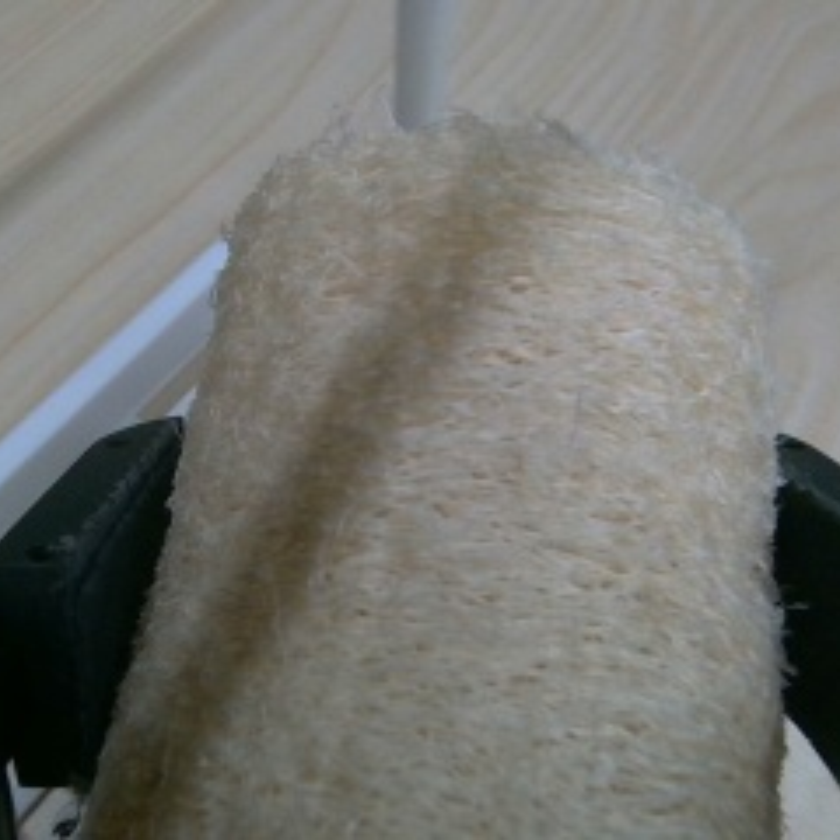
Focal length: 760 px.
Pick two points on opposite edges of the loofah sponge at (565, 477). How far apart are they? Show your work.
Actual span ≈ 5.7 cm
Edges: (180, 477), (775, 477)
Span in pixels = 775 - 180 = 595 px
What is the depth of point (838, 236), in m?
0.175
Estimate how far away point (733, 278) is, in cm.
7.5
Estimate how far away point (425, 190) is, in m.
0.071
